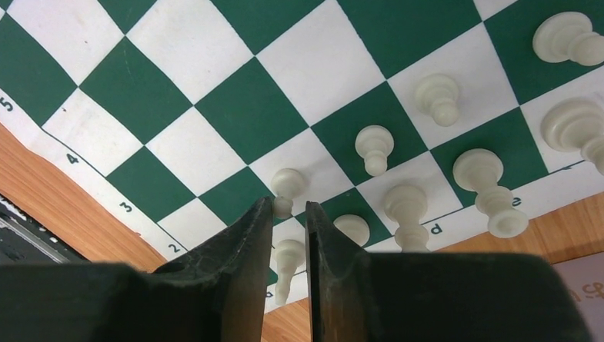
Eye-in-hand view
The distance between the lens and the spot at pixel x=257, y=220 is 11.6 centimetres.
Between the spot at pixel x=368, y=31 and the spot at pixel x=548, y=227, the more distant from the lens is the spot at pixel x=548, y=227.
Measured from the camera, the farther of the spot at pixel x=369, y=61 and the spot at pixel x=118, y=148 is the spot at pixel x=118, y=148.
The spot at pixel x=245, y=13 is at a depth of 12.0 centimetres.
